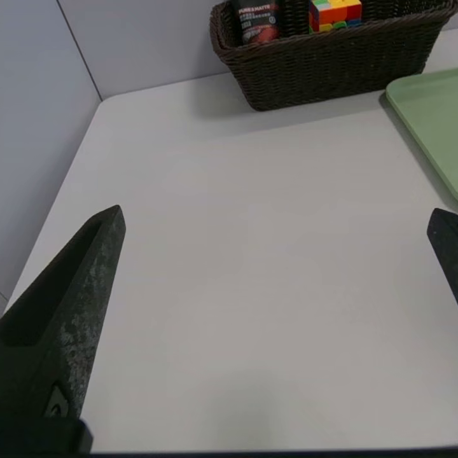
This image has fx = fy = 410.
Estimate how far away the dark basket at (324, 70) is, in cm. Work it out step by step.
Physical size ≈ 26.0 cm
Edges: (219, 57), (431, 49)
Size in pixels = √((431 - 219)² + (57 - 49)²) = 212 px
Distance from the camera = focal length · physical size / size in pixels = 410 · 26.0 / 212 = 50.3 cm
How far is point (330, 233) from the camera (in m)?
0.372
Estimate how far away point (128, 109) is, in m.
0.651
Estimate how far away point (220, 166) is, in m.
0.485
